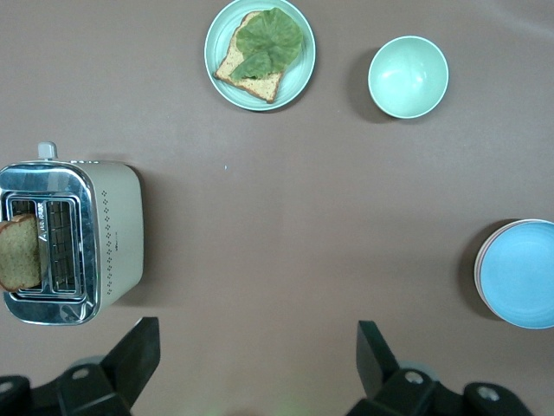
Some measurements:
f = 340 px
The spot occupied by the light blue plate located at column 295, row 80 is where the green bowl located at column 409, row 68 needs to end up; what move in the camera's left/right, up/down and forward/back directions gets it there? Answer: Left: 202 mm / down: 16 mm / forward: 13 mm.
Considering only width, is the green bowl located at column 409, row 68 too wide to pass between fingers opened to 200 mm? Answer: No.
